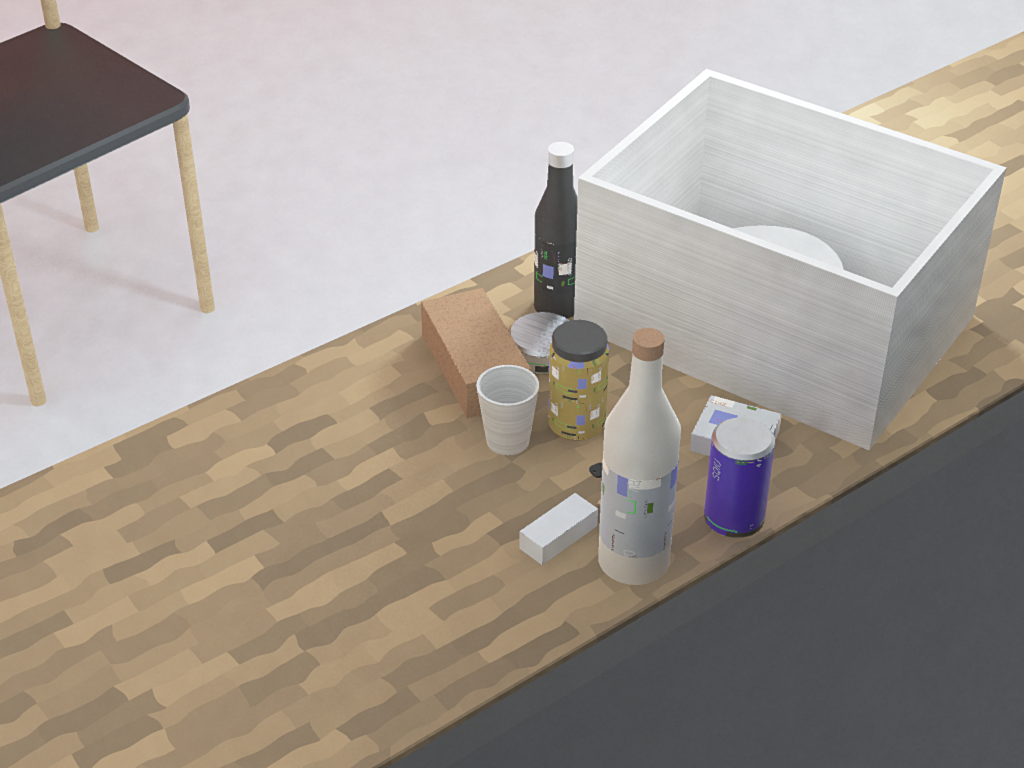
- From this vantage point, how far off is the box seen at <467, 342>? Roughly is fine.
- ~2.0 m
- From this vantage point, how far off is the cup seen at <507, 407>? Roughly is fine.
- ~1.9 m
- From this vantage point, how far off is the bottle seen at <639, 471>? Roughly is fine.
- ~1.7 m
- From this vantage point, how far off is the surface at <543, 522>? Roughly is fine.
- ~1.8 m
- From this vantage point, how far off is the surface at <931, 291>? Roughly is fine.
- ~1.9 m
